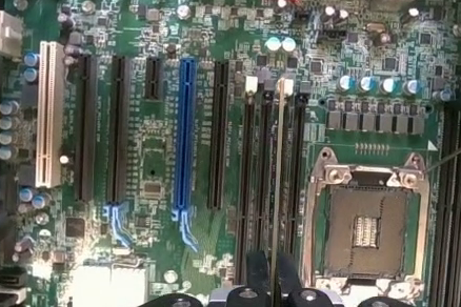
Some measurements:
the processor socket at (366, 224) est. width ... 4.7 centimetres
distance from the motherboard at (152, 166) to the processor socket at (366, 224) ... 13.8 centimetres
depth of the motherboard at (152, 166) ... 25.6 centimetres
